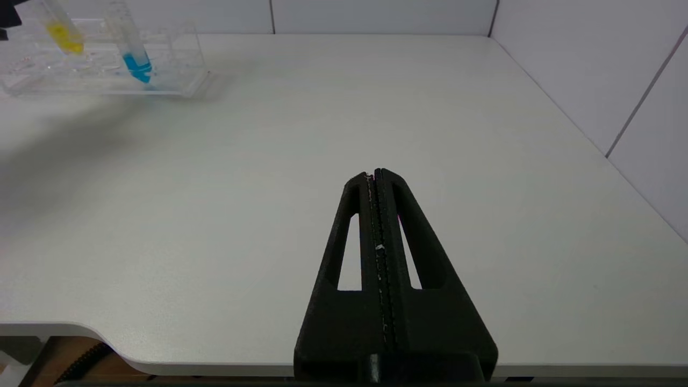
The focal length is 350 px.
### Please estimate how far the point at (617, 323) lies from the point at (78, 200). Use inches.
about 18.8 inches

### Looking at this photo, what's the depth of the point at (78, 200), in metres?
about 0.338 metres

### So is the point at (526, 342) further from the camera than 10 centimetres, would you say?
yes

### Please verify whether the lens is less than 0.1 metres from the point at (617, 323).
no

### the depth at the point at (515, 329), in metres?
about 0.250 metres

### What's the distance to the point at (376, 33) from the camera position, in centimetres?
about 70.3 centimetres

